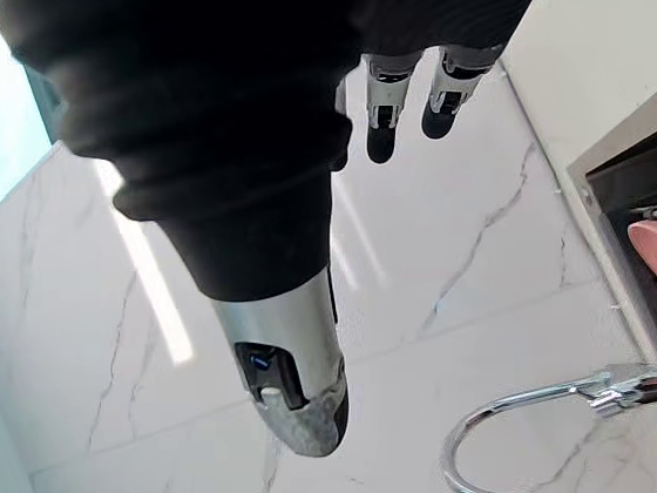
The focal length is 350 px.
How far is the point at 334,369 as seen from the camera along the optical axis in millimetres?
74

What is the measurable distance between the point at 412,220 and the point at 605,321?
0.274 m

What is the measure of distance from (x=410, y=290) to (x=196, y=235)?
0.512 m

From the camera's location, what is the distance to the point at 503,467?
0.481 m

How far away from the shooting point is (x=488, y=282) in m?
0.507

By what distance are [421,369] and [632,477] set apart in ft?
0.915

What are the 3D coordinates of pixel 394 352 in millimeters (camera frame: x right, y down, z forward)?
(103, 166, 548)

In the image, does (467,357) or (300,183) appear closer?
(300,183)

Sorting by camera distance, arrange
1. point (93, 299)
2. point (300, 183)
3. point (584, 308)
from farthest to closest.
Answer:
1. point (93, 299)
2. point (584, 308)
3. point (300, 183)

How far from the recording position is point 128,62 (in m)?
0.045

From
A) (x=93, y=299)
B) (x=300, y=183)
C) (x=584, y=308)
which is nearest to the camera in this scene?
(x=300, y=183)

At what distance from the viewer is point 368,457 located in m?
0.556

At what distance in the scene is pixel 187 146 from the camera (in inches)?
1.93

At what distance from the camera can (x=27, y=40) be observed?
0.046 m

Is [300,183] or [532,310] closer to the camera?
[300,183]

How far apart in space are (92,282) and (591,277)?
2.989ft

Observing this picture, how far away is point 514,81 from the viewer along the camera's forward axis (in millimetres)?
468

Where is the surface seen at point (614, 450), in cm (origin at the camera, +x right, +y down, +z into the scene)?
(35.9, 25.6, 44.1)

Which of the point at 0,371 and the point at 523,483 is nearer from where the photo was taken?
the point at 523,483

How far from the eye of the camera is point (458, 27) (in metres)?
0.085

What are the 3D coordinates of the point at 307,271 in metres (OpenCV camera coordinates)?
(-0.004, 0.005, 0.065)

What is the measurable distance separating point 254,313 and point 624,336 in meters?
0.545

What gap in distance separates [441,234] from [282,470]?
491 mm
